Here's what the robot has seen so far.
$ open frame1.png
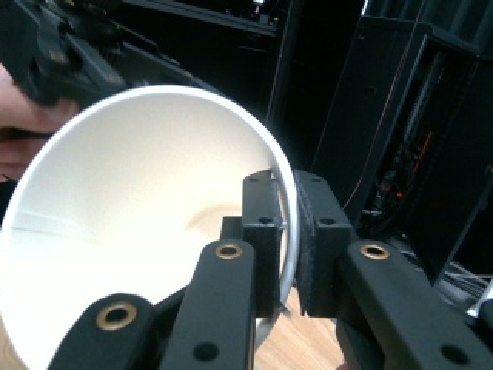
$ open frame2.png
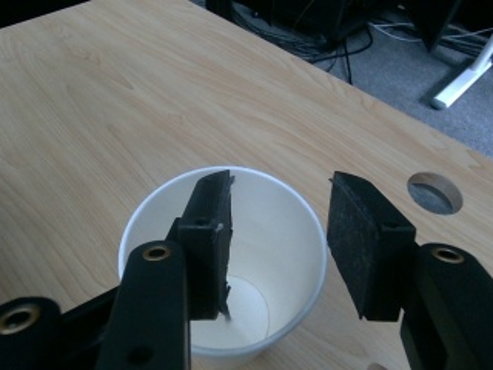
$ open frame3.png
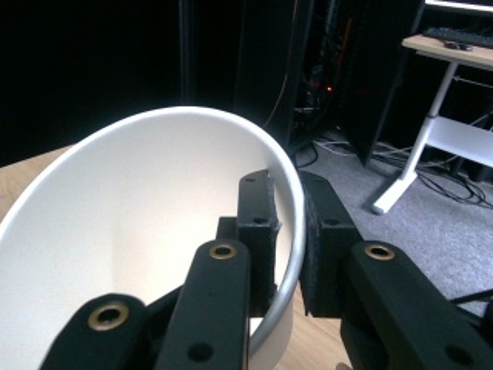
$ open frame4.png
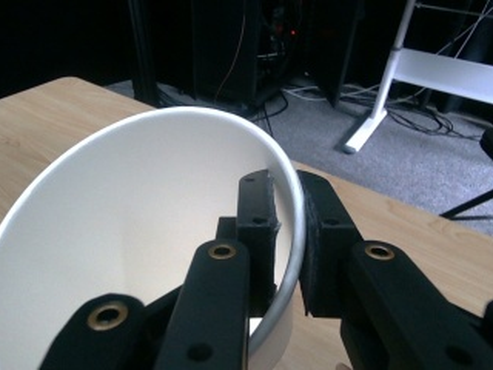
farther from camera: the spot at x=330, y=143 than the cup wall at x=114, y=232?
Yes
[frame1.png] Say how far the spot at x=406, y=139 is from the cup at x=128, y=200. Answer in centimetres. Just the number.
204.3
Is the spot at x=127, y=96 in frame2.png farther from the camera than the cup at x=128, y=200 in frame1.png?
Yes
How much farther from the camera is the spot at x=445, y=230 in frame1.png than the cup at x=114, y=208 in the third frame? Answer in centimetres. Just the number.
137.0
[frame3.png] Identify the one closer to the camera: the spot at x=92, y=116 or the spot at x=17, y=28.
spot at x=17, y=28
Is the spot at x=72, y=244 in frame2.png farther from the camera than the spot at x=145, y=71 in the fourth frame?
No
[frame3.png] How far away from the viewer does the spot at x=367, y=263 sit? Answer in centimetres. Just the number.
6.3
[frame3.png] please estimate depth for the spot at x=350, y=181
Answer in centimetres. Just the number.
176.8
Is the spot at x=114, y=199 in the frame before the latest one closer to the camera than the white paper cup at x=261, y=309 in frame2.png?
Yes
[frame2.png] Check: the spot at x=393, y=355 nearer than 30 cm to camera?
Yes
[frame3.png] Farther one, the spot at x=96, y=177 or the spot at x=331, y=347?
spot at x=331, y=347
